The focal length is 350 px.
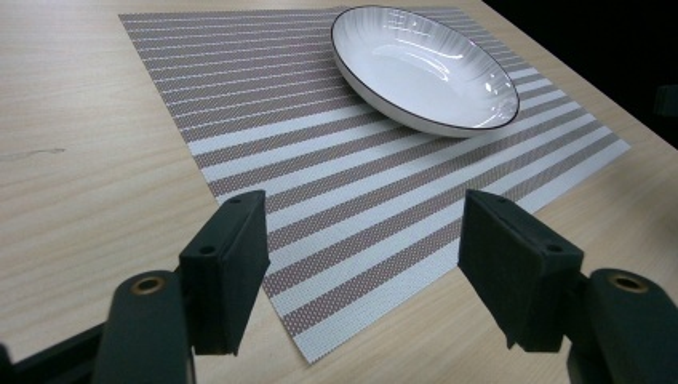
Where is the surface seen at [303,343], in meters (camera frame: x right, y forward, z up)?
(-0.017, 0.167, -0.073)

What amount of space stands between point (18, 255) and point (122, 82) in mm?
133

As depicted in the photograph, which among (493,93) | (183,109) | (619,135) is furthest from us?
(619,135)

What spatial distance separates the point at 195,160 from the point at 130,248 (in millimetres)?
66

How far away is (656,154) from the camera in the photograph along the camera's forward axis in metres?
0.410

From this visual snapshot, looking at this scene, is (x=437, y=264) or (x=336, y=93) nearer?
(x=437, y=264)

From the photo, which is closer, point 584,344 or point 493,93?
point 584,344

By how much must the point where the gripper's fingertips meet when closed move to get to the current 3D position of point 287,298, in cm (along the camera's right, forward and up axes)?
(-3.7, 6.6, -4.7)

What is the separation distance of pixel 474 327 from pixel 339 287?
83 millimetres

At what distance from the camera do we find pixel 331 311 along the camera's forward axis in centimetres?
18.2

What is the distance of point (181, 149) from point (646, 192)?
1.422 ft

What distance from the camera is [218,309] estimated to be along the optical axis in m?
0.070

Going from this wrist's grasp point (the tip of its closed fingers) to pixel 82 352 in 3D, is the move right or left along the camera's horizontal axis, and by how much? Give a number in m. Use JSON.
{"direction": "left", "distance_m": 0.054}

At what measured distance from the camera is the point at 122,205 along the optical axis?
18.4 centimetres

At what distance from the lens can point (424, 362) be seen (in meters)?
0.180

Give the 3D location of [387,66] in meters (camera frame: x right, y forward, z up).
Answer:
(0.048, 0.340, 0.123)

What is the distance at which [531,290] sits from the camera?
0.233ft

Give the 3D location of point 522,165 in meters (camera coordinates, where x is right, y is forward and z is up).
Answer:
(0.166, 0.314, 0.024)

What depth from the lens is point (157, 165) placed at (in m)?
0.205

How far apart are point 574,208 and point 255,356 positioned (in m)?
0.286

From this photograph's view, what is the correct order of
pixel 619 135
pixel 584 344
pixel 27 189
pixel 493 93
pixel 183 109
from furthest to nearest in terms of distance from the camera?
pixel 619 135 > pixel 493 93 > pixel 183 109 > pixel 27 189 > pixel 584 344

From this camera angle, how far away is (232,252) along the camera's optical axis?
0.239 feet

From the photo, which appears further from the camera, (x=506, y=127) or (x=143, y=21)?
(x=506, y=127)

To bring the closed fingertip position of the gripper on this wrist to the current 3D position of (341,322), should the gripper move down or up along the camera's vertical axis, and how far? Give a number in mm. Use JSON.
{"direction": "down", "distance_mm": 60}

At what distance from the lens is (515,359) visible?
7.71 inches

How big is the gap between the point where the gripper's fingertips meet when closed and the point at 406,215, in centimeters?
13.0

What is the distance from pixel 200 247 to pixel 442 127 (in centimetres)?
22.4
